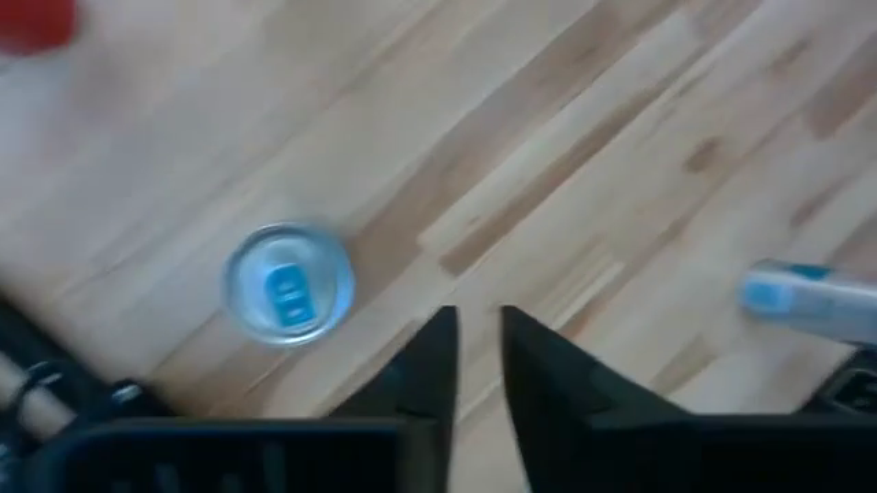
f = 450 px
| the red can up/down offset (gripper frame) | up by 3.6 inches |
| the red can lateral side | left |
